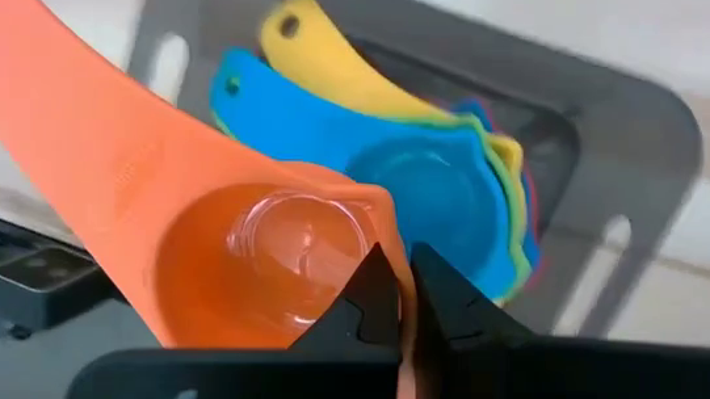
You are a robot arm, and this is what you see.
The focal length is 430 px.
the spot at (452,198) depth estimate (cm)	16.0
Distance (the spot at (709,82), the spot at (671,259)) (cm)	8.2
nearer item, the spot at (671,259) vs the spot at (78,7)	spot at (671,259)
